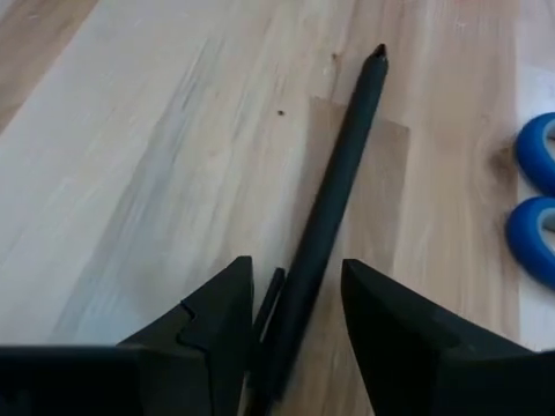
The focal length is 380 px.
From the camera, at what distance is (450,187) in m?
0.114

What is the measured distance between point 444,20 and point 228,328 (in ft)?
0.437

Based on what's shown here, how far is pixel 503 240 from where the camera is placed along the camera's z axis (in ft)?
0.367

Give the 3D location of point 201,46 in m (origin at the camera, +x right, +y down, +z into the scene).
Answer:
(-0.023, -0.049, 0.113)

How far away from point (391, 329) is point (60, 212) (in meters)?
0.076

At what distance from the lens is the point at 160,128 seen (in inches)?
3.75

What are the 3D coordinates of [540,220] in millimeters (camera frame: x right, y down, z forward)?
(76, 4, 110)

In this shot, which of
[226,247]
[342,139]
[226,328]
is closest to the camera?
[226,328]

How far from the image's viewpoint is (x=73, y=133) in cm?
9.1

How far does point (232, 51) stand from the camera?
0.115 meters

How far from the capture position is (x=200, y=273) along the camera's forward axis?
0.086 meters

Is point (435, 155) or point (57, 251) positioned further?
point (435, 155)

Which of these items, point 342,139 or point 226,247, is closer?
point 226,247

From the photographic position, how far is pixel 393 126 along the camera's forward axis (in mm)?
117

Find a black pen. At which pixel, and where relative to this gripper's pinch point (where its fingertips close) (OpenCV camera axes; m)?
[339,173], offset (0.010, -0.030, -0.007)

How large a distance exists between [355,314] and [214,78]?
0.251ft

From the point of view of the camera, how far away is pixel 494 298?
10.5 centimetres

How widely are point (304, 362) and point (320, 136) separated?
0.062 meters
